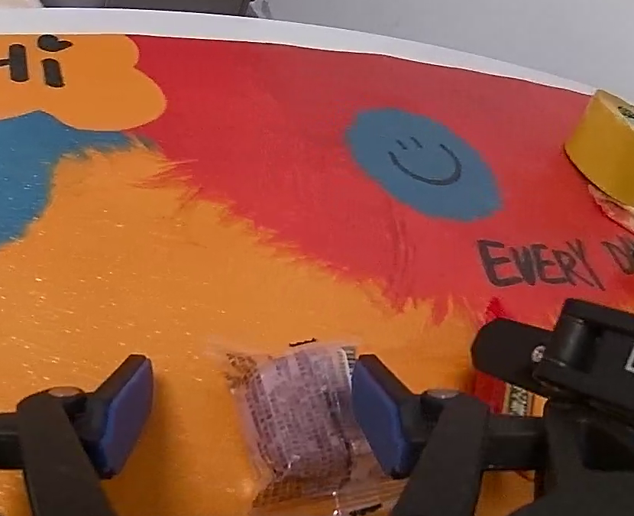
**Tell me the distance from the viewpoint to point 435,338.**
8.6 inches

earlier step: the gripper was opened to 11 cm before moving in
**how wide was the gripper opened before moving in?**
11 cm

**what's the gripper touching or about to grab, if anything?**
a small clear-wrapped packet by the right finger

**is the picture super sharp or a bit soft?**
a bit soft and grainy

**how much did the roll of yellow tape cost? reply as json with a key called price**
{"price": "can't tell from the photo"}

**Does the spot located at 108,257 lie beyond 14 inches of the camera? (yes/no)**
No

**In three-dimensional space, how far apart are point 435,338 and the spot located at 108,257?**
5.0 inches

